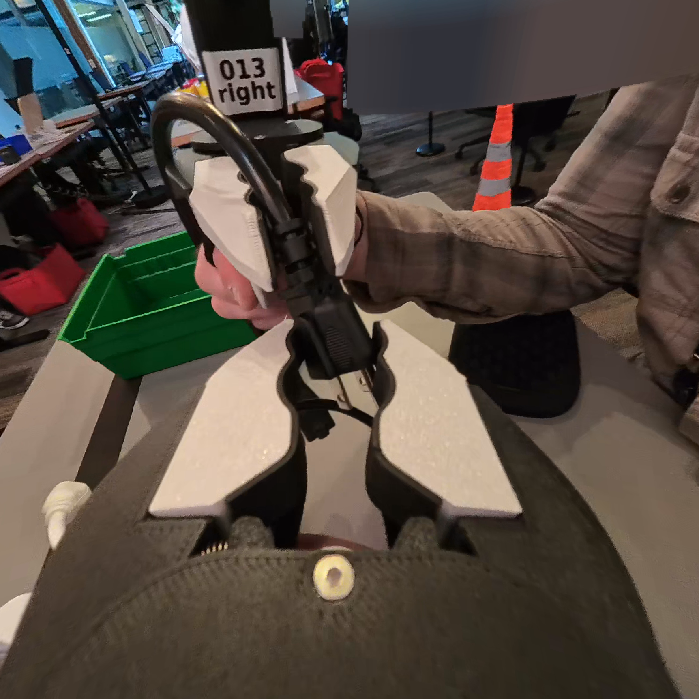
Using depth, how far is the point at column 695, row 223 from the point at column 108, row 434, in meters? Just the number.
0.615
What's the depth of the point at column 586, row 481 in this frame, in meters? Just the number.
0.284
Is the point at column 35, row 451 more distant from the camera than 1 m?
no
